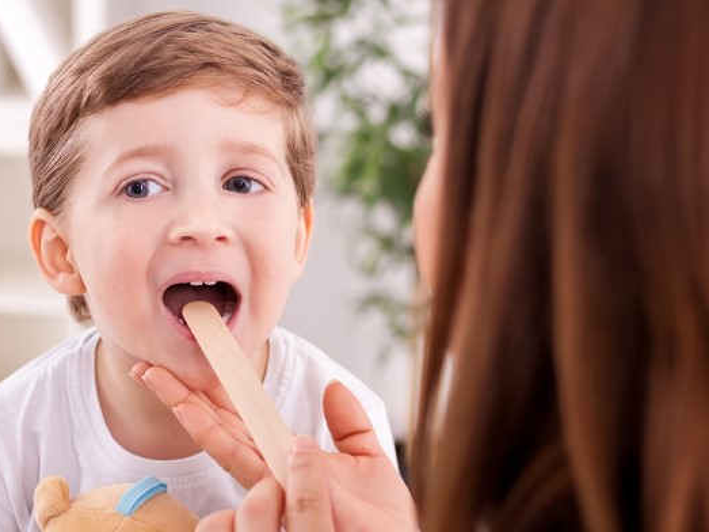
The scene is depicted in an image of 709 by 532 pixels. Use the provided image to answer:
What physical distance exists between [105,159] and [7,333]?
73.0 inches

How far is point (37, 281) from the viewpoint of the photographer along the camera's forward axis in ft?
7.87

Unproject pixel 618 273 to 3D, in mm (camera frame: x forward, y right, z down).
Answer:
(536, 122, 3)

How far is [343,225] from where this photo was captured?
264cm

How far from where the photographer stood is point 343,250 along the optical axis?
271 centimetres

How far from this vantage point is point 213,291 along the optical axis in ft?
3.08

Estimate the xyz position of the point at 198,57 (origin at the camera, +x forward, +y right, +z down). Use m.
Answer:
(0.90, -0.12, -0.16)

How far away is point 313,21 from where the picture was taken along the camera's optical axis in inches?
86.2

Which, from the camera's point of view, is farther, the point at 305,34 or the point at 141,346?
the point at 305,34

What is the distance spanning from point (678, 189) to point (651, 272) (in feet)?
0.13

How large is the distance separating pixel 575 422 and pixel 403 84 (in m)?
1.94

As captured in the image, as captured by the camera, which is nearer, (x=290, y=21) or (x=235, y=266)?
(x=235, y=266)

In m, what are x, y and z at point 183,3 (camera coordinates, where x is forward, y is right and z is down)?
(2.59, -0.38, -0.59)

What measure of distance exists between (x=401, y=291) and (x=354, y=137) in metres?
0.53

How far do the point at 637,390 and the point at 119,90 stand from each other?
19.5 inches

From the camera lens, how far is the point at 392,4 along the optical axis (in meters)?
2.42

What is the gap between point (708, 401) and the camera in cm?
52

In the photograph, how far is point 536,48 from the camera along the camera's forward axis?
0.53 metres

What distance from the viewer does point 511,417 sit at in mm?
593

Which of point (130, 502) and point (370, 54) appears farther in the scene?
point (370, 54)

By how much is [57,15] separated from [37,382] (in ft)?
4.83

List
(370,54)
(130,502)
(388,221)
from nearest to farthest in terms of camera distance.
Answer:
(130,502), (370,54), (388,221)

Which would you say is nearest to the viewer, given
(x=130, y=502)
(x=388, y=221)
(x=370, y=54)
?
(x=130, y=502)
